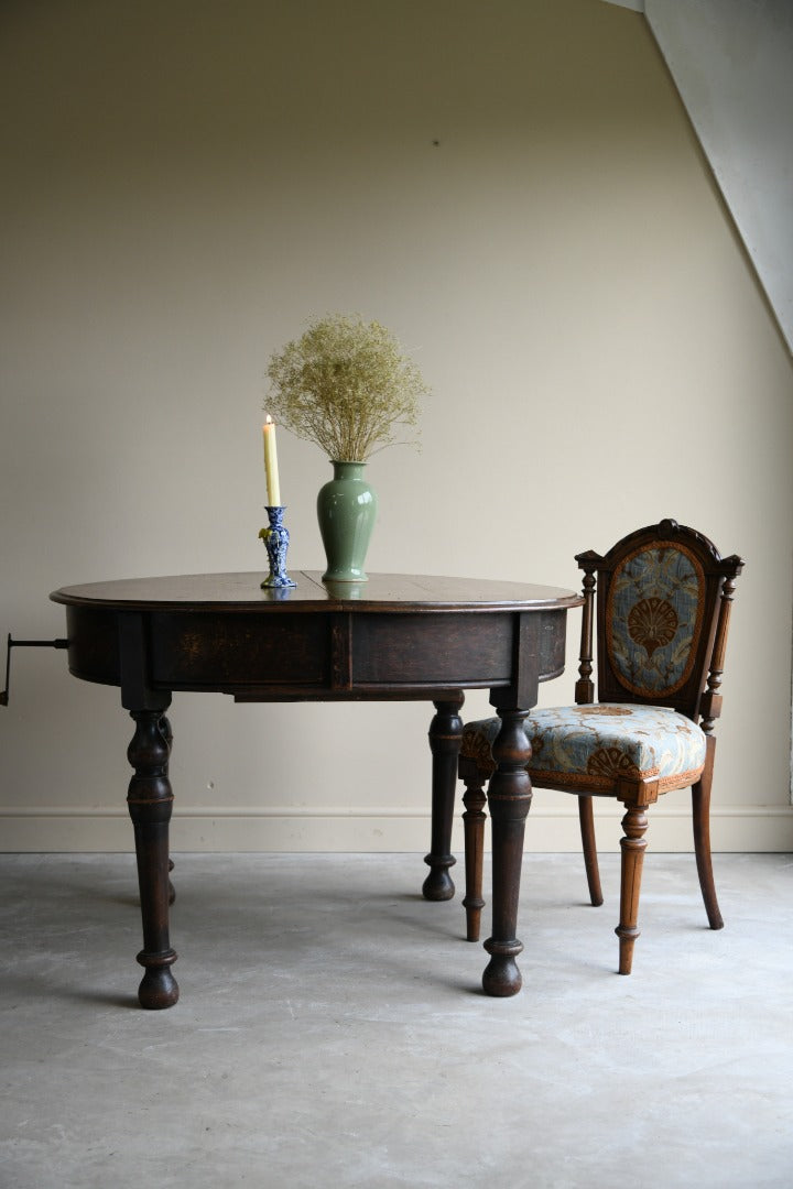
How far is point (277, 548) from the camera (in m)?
2.60
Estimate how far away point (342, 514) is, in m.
2.71
